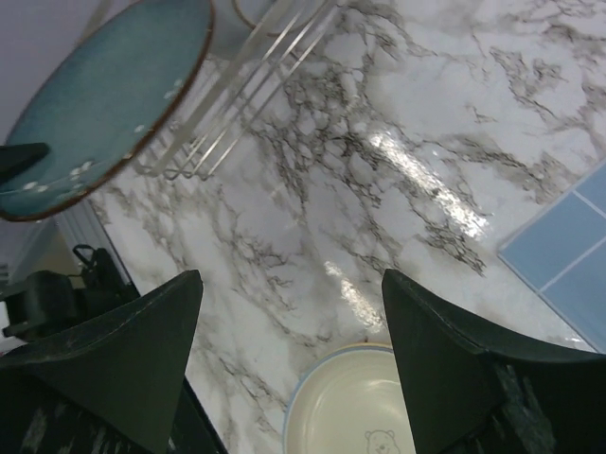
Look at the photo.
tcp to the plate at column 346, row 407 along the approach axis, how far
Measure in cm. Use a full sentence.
The axial distance from the jaws to the plate at column 346, row 407 is 2.3cm.
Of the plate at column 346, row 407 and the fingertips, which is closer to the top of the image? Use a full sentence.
The fingertips are nearer the top of the image than the plate at column 346, row 407.
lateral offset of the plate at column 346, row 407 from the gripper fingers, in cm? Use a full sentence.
The lateral offset of the plate at column 346, row 407 from the gripper fingertips is 4.8cm to the right.
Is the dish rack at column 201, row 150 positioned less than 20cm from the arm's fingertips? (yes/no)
No
